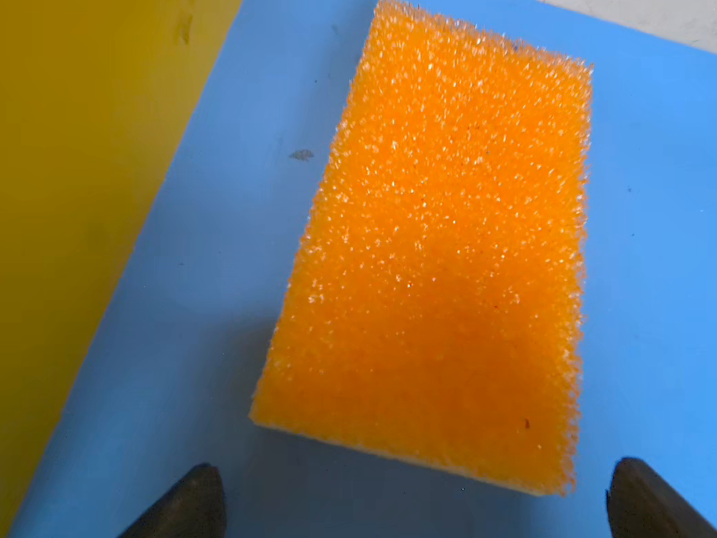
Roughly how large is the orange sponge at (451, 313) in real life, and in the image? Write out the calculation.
Physical span ≈ 11.5 cm
Opposite edges: (408, 462), (530, 46)
Span in the image = √((530 - 408)² + (462 - 46)²) = 434 px
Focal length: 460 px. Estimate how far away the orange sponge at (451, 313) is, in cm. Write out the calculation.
Distance = focal length · physical span / span in the image = 460 · 11.5 / 434 = 12.2 cm
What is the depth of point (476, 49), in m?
0.140
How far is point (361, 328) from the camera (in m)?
0.102
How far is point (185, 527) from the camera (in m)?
0.082
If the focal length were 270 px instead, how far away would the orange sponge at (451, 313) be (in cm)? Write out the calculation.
Distance = focal length · physical span / span in the image = 270 · 11.5 / 434 = 7.2 cm
